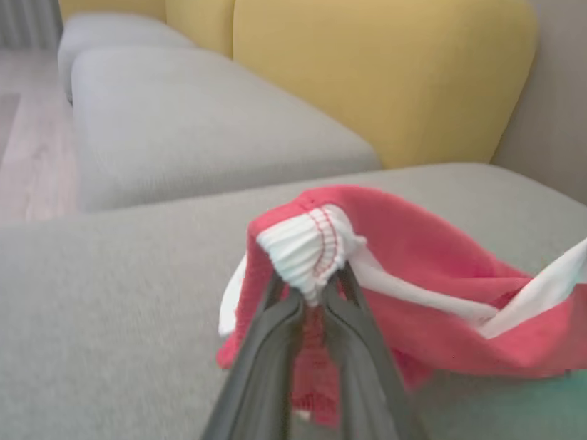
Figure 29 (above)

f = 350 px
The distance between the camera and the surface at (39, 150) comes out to 1.334 metres.
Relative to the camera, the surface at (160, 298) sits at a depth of 0.275 metres.
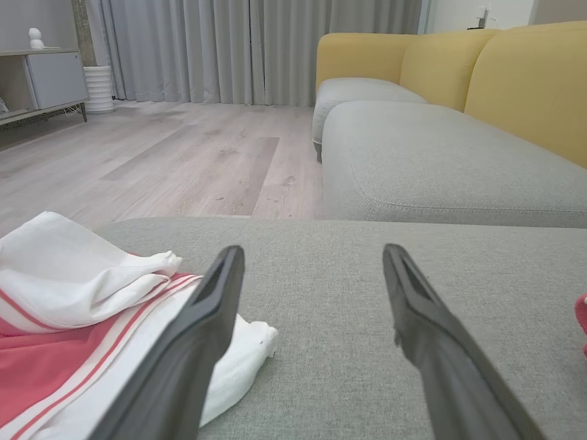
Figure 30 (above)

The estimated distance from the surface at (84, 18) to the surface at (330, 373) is 3.512 metres.
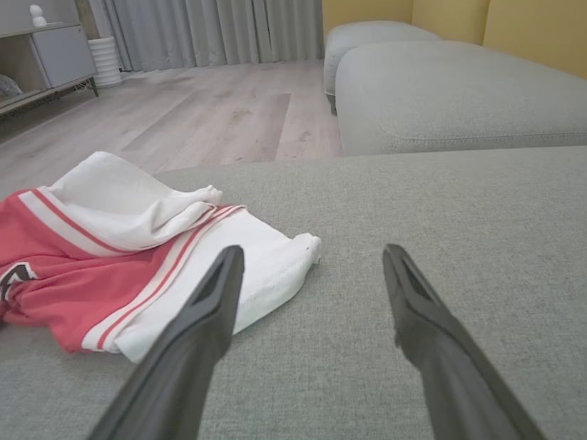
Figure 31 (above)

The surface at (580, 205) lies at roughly 0.271 metres from the camera.
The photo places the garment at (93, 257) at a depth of 0.248 metres.
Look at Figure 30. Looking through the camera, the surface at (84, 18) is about 2.803 metres away.
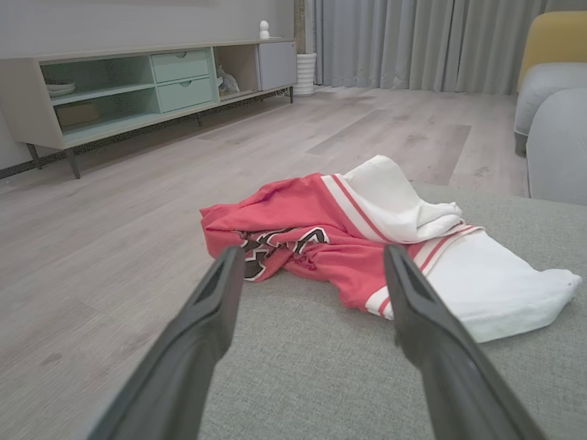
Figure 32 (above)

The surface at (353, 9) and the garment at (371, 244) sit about 3.907 metres from each other.
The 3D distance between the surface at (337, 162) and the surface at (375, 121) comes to 0.878 metres.
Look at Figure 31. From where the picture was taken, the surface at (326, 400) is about 0.167 metres away.
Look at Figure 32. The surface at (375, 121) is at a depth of 2.352 metres.
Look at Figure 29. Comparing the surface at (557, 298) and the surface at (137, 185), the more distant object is the surface at (137, 185).
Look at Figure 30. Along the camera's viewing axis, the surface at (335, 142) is 1.069 metres out.
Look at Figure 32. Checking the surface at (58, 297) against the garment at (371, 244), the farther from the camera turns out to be the surface at (58, 297).
